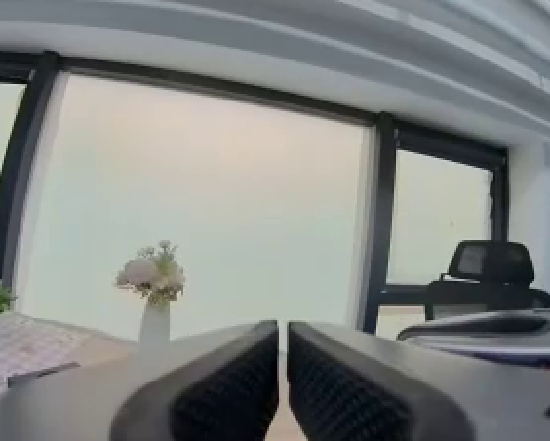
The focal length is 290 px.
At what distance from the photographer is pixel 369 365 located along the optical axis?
8.1 centimetres

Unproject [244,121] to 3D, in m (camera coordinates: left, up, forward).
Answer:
(0.143, 0.457, 1.314)

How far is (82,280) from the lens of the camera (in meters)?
1.206

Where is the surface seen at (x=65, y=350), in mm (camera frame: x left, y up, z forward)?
(565, -369, 694)

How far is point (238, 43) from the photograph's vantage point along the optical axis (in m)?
0.979

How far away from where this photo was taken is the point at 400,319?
1.404 metres

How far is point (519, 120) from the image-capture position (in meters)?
1.250

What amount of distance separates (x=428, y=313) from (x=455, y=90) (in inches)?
40.27

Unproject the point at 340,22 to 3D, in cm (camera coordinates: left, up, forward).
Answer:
(-27.2, 81.5, 103.4)

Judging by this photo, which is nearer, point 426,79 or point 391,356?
point 391,356

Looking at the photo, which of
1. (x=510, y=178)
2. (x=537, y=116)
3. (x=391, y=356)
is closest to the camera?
(x=391, y=356)

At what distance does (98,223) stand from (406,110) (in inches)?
60.51

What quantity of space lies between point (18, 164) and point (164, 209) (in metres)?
0.710

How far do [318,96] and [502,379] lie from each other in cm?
139.4

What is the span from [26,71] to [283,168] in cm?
136.6

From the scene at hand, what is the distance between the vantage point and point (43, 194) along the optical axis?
116.7cm

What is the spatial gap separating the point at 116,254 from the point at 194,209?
404 mm

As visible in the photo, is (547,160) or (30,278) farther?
(547,160)

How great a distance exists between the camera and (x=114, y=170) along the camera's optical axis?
122.0cm

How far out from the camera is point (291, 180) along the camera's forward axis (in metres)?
1.353

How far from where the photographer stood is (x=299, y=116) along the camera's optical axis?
1.357 metres

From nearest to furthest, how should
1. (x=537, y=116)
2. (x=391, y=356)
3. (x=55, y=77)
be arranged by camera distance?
(x=391, y=356)
(x=55, y=77)
(x=537, y=116)
